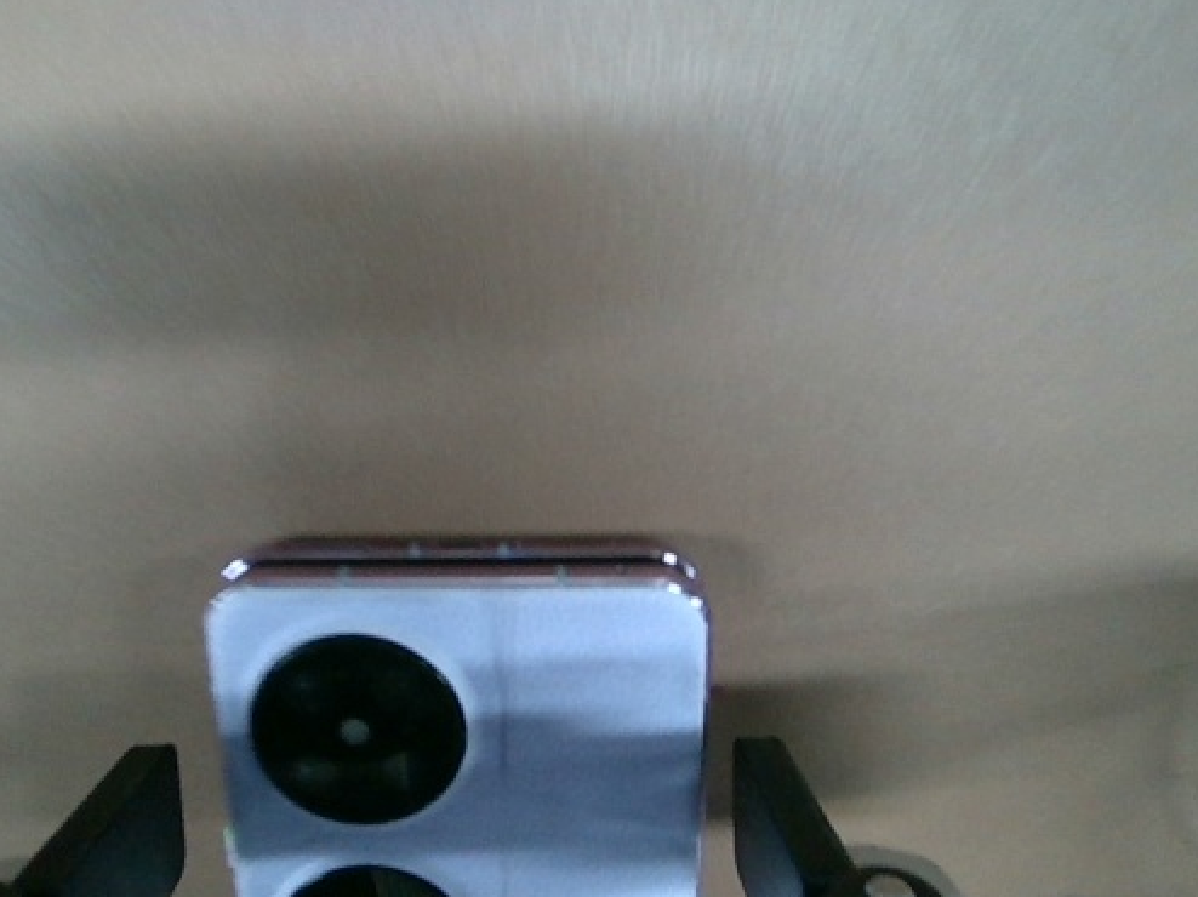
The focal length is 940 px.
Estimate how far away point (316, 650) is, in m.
0.143
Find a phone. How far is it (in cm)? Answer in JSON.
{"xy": [461, 716], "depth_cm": 14.4}
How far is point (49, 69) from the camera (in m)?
0.132
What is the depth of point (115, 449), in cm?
14.7
